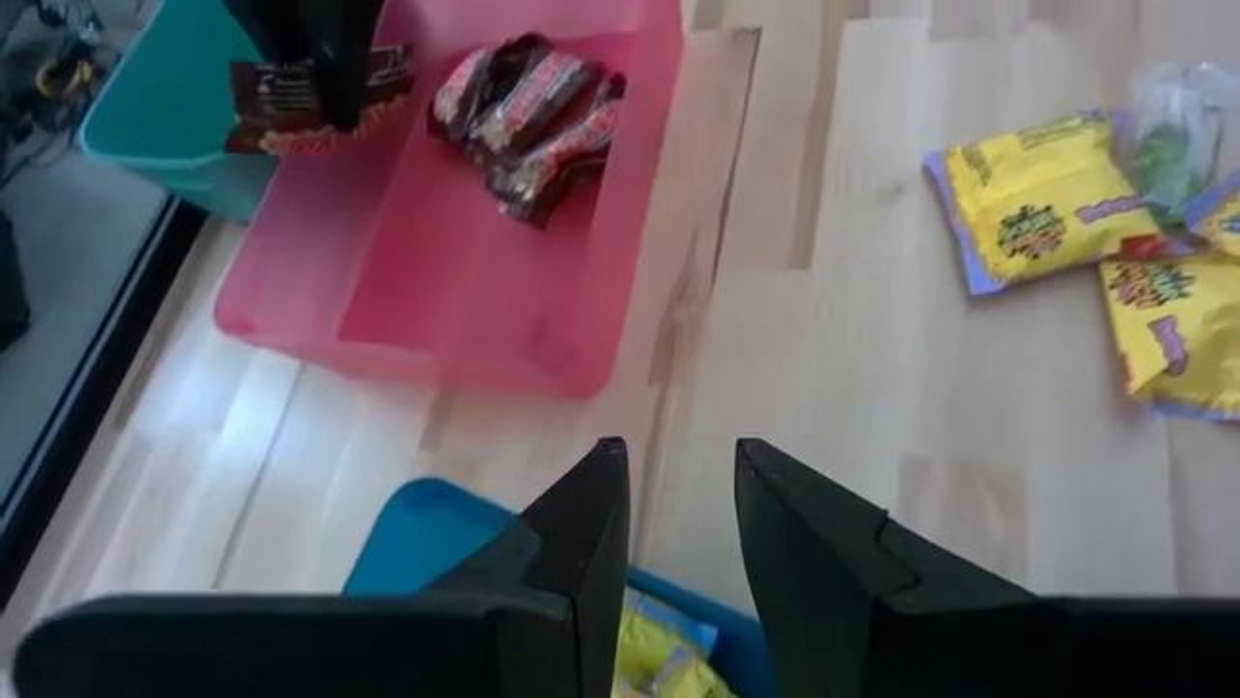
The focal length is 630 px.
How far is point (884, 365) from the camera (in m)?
0.261
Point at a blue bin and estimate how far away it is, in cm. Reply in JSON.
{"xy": [161, 117], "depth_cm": 39.6}
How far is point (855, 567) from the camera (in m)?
0.063
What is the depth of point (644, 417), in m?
0.283
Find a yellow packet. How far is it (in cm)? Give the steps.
Pixel: (1173, 299)
Opposite edges: (1170, 262), (1170, 412)
Span in pixels = 412 - 262 = 150 px
Physical span ~ 5.6 cm
Distance from the camera = focal length * physical span / span in pixels = 630 * 5.6 / 150 = 23.5 cm
